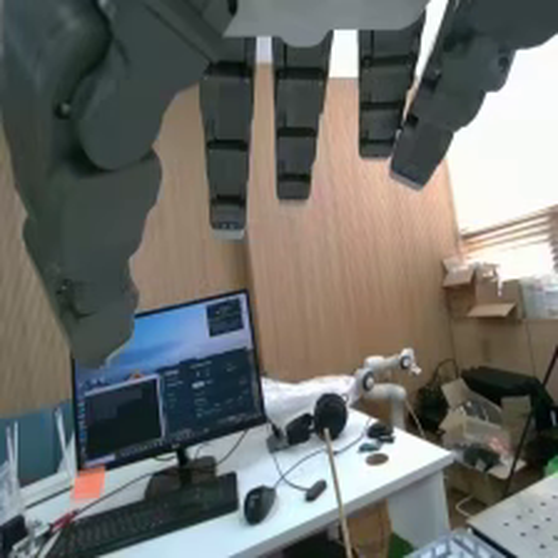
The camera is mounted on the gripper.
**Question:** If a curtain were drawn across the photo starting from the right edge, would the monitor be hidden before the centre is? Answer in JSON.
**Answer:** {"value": "no"}

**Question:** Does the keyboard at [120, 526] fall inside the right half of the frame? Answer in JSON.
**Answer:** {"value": "no"}

